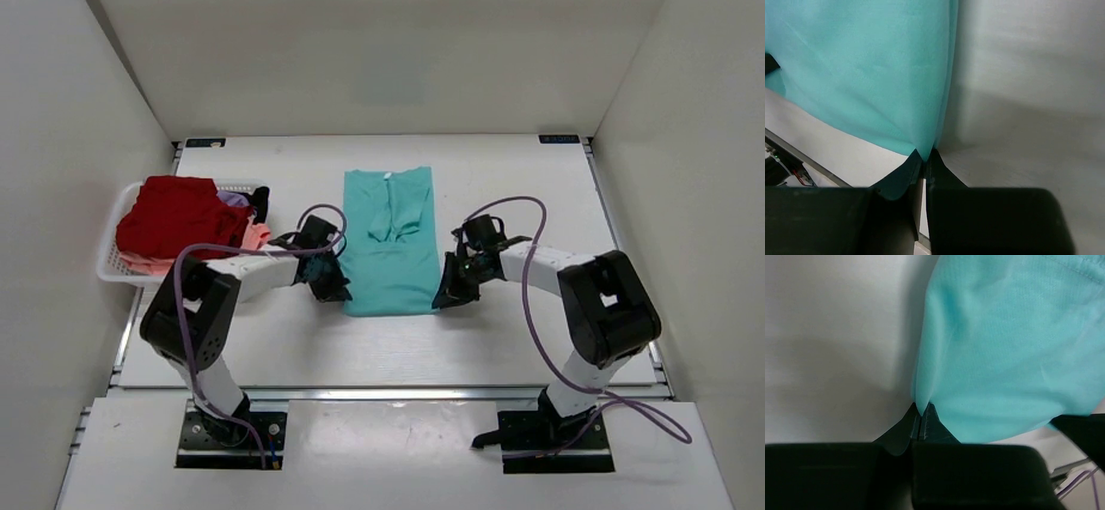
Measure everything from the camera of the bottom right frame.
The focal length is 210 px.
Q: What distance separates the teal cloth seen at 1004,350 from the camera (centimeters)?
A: 15.1 centimeters
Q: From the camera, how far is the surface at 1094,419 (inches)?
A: 9.2 inches
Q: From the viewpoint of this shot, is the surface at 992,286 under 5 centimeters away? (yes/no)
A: no
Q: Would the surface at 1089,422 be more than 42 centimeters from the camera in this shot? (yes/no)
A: no
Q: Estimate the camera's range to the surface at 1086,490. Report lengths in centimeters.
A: 64.5 centimeters
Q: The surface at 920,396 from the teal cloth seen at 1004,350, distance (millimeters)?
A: 69 millimeters
